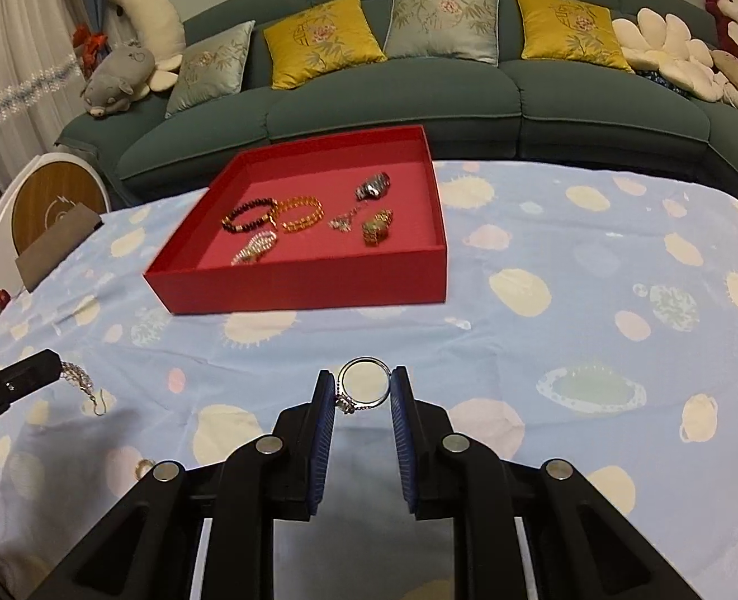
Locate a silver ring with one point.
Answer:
[363,384]

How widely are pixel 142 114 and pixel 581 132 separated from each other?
162.5 centimetres

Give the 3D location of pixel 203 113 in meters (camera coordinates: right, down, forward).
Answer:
(-0.590, -0.662, 0.995)

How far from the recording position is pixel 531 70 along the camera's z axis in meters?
0.767

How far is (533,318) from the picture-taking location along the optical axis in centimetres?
21.4

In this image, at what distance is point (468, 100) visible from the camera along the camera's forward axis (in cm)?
74.0

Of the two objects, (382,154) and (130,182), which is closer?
(382,154)

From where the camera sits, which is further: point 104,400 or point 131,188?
point 131,188

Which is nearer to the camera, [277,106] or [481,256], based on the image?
[481,256]

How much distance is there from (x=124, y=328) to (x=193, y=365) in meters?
0.118

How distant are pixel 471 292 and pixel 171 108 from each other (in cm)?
155.3

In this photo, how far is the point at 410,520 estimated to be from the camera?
0.144 m

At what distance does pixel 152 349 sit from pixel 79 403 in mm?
98

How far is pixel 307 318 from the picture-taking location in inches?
9.78

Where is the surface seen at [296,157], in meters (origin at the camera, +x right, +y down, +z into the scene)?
(-0.091, -0.180, 0.404)

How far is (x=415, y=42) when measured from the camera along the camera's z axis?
0.954m

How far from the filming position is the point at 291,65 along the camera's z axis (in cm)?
100.8

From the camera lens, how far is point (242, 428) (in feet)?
0.633

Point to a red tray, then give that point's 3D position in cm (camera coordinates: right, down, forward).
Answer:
(304, 291), at (-4.5, -0.6, 23.9)
